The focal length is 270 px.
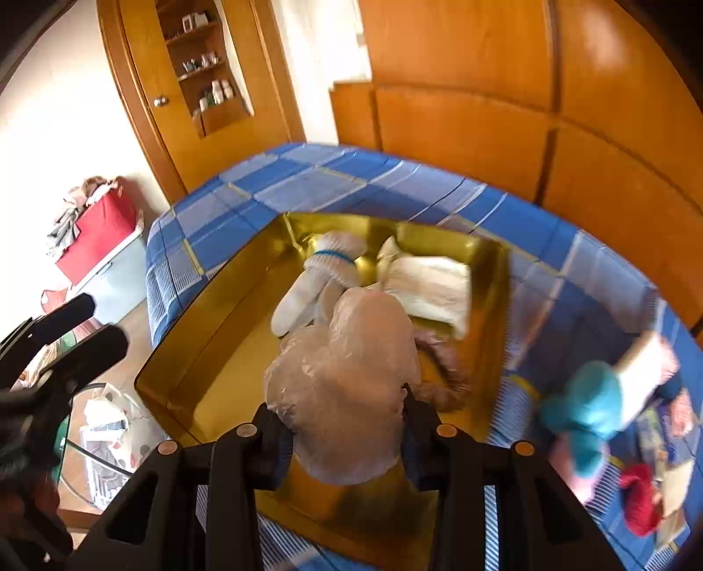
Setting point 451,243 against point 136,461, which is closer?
point 451,243

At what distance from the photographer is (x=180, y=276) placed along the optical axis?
0.351 meters

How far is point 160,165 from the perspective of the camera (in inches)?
45.26

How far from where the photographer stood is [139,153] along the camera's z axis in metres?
1.025

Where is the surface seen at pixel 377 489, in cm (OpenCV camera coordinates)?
(2.3, 13.0, 16.0)

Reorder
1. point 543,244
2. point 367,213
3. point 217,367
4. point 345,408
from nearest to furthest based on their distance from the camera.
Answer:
point 345,408, point 217,367, point 543,244, point 367,213

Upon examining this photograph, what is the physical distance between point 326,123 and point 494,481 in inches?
69.51

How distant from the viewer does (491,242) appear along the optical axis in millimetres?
226

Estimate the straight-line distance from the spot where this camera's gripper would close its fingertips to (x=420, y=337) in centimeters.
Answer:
10.4

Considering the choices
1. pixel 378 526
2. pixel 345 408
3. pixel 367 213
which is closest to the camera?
pixel 345 408

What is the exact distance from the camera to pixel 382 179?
0.440 m

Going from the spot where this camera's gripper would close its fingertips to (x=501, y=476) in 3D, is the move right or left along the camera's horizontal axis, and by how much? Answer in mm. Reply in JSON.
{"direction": "right", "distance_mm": 46}

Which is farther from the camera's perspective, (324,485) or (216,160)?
(216,160)

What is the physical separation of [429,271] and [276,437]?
0.672ft

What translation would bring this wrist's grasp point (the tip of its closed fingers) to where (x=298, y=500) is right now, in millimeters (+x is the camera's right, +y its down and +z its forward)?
(-36, 107, 32)

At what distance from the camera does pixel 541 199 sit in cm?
32.8

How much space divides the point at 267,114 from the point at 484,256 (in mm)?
1783

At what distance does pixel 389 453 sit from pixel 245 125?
1855 millimetres

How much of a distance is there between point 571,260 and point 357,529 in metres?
0.372

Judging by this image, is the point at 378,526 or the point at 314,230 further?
the point at 314,230

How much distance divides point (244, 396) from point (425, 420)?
190 millimetres

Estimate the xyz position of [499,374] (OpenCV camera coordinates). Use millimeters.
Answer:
(98, 43, 149)

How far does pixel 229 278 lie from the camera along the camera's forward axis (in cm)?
28.3

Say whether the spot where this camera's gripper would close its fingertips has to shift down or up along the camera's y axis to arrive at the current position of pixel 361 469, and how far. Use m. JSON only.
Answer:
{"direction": "down", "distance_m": 0.025}

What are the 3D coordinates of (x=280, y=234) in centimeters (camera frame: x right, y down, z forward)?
(-8.4, -9.4, 33.3)

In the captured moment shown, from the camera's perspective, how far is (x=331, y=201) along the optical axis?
41.7 cm

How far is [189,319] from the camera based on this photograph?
0.796 feet
